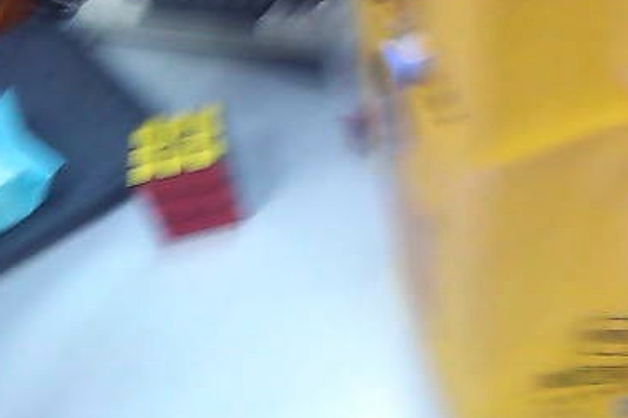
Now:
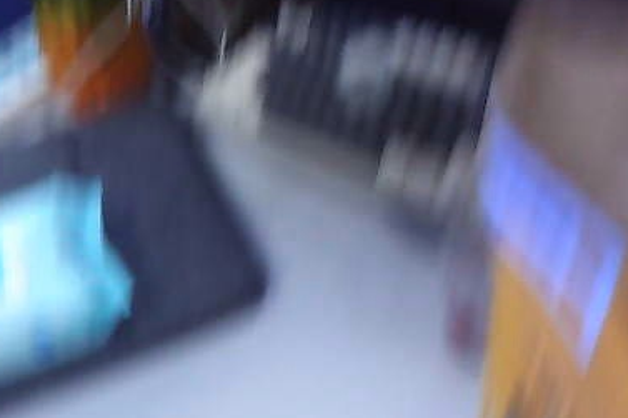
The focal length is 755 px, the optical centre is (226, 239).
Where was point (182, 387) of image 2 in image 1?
[120, 241]
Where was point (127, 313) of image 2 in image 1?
[54, 189]
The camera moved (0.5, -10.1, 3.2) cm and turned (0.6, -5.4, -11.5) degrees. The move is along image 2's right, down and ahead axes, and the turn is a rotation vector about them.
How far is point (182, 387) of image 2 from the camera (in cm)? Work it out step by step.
Match in image 1: (120, 241)
Lens distortion: small
Without the rotation = (120, 241) rotated by (-0.6, 5.4, 11.5) degrees = (192, 235)
Shift in y = 235 − 387 = -152 px
Pixels from centre = 235 − 239 = -4 px
Depth = (focal length × move down − pixels from centre × move ahead) ÷ shift = (755 × (-10.1) − (-4) × 3.2) ÷ (-152) = (-7625.5 − (-12.8)) ÷ (-152) = -7612.7 ÷ (-152) = 50.1 cm
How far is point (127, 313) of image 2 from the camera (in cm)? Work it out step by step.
Match in image 1: (54, 189)
Lens distortion: small
Without the rotation = (54, 189) rotated by (-0.6, 5.4, 11.5) degrees = (139, 172)
Shift in y = 172 − 313 = -141 px
Pixels from centre = 172 − 239 = -67 px
Depth = (focal length × move down − pixels from centre × move ahead) ÷ shift = (755 × (-10.1) − (-67) × 3.2) ÷ (-141) = (-7625.5 − (-214.4)) ÷ (-141) = -7411.1 ÷ (-141) = 52.6 cm
